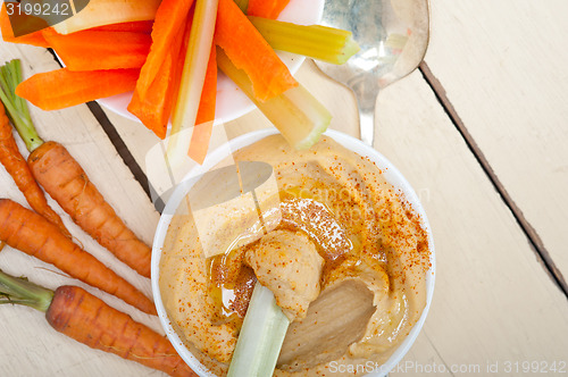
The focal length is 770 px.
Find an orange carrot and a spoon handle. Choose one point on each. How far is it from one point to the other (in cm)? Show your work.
Orange carrot: at (86, 204), depth ≈ 36.7 cm
Spoon handle: at (367, 125), depth ≈ 36.8 cm
Offset across the image ≈ 13.9 cm
Depth offset = 36.8 − 36.7 = 0.1 cm
Straight-line distance = √(offset across the image² + depth offset²) = √(13.9² + 0.1²) = 13.9 cm
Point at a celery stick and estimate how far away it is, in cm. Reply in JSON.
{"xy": [285, 108], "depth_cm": 32.0}
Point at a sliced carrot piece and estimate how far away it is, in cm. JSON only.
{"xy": [161, 90], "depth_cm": 30.6}
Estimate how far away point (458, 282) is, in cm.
37.6
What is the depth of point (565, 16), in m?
0.38
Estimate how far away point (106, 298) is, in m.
0.39
